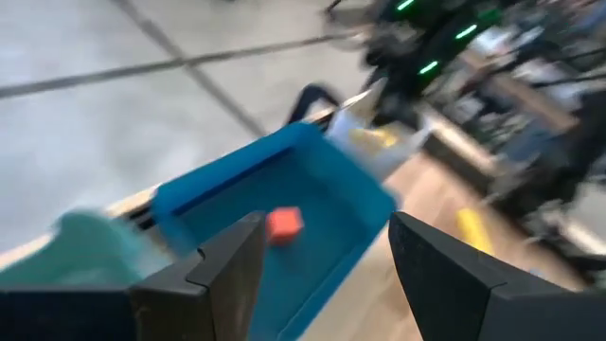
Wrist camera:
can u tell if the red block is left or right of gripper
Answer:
left
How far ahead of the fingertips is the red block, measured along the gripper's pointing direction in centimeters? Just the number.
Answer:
22.2
